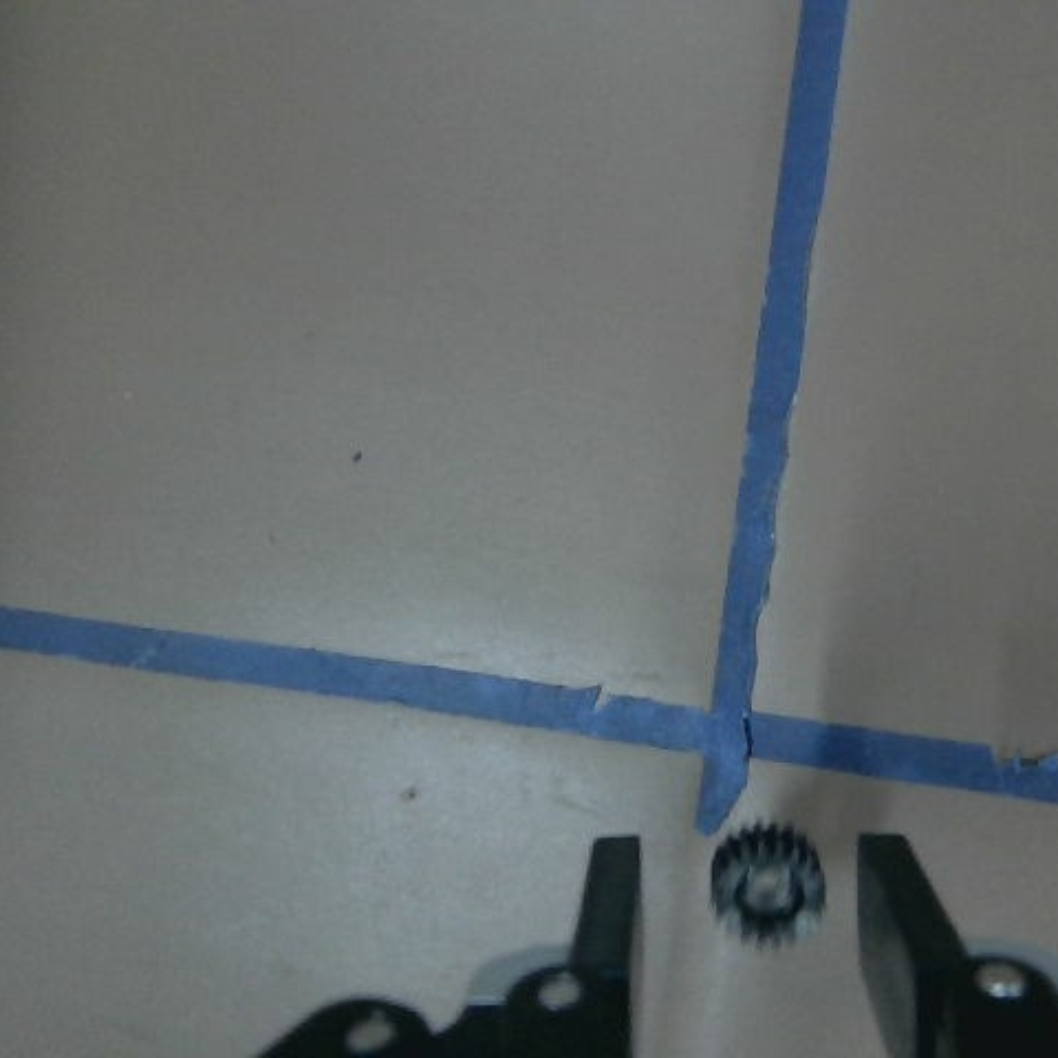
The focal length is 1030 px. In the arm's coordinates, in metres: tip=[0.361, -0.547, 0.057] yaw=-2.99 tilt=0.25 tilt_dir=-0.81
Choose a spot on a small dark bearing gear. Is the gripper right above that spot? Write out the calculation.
Small dark bearing gear: pixel (768, 880)
Where the gripper would land: (769, 828)
Error right in the picture: about -0.001 m
Error up in the picture: about -0.010 m
Picture right, in the arm's axes = (cos(yaw), sin(yaw)) = (cos(-2.99), sin(-2.99)) = (-0.989, -0.151)
Picture up, in the arm's axes = (-sin(yaw), cos(yaw)) = (0.151, -0.989)
Move = error right * picture right + error up * picture up = -0.001 * (-0.989, -0.151) + (-0.010) * (0.151, -0.989) = (-0.001, 0.010) m
Target = tip + move = (0.361, -0.547) + (-0.001, 0.010) = (0.360, -0.537) m
Length of the move = sqrt((-0.001)^2 + 0.010^2) = 0.010 m
Lined up (within 0.02 m)? 0.010 < 0.02, so yes
